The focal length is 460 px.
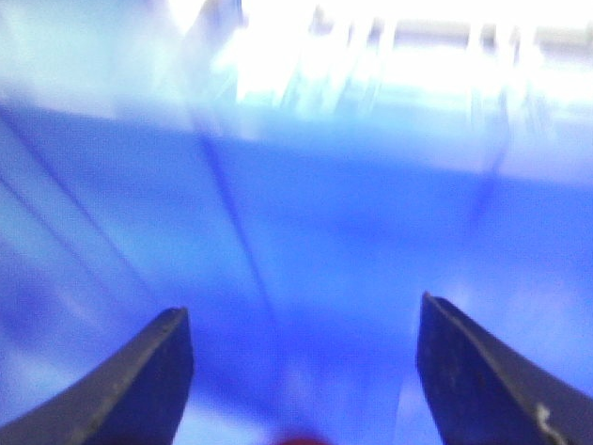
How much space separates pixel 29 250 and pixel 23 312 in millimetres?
48

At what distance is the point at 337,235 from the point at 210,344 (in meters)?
0.14

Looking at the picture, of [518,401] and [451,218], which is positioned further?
[451,218]

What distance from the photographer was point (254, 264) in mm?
169

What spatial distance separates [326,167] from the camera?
12.4 cm

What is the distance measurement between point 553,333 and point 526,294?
2.6 cm

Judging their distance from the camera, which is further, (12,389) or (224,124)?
(12,389)

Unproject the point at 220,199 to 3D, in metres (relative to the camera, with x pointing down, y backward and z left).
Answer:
(-0.007, -0.141, 0.023)

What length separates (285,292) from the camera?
0.18 m

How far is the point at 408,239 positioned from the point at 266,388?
0.14 m

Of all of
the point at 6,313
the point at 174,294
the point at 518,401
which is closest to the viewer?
the point at 518,401

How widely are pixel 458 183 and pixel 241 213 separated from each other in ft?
0.21

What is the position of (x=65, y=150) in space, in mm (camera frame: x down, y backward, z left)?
(-22, -145, 72)

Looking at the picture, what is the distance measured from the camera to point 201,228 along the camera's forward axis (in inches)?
6.19

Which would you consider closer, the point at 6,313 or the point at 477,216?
the point at 477,216

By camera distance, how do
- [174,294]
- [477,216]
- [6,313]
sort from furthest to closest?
[6,313]
[174,294]
[477,216]

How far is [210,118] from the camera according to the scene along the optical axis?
0.429ft

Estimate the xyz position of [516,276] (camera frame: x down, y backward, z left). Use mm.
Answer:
(16, -136, -65)

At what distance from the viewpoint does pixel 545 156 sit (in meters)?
0.13

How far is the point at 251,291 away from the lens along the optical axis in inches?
7.44

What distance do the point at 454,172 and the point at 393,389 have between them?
0.483 ft

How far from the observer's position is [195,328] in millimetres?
242

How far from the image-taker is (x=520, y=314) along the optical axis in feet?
0.50
